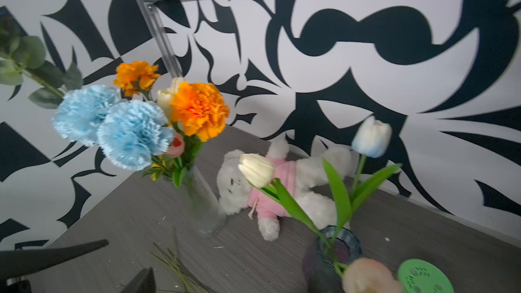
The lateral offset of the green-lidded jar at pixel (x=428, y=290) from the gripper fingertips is twenty-nine centimetres right.
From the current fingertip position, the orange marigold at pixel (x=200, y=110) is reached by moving five centimetres left, three centimetres up and eighteen centimetres forward.
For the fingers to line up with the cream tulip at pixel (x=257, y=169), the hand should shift two centimetres right.
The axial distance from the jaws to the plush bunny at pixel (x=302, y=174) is thirty-three centimetres.
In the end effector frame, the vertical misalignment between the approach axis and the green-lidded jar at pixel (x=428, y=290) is twenty-two centimetres down.
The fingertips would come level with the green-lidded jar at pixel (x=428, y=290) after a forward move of fourteen centimetres.
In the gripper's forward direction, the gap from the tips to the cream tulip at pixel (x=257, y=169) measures fourteen centimetres.
